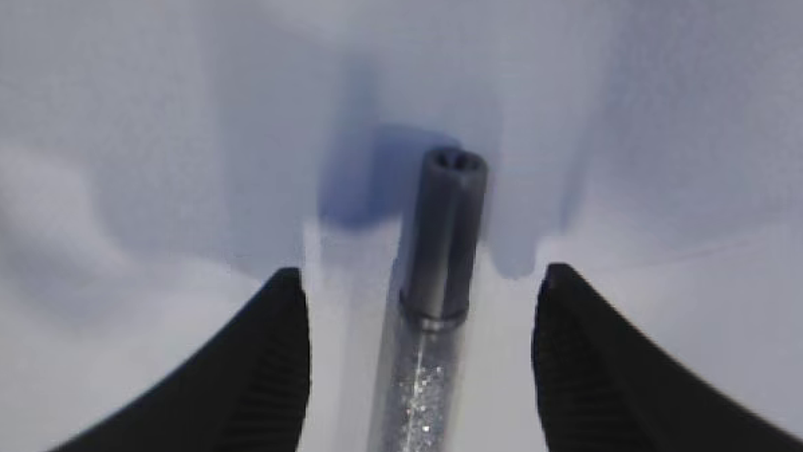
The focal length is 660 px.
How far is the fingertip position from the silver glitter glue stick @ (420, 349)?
~1.5 centimeters

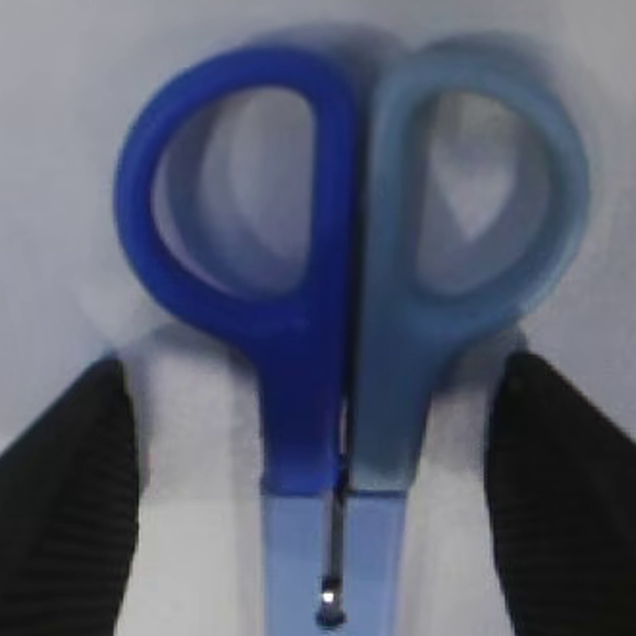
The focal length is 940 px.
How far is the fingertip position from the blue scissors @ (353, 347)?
~1.2 centimeters

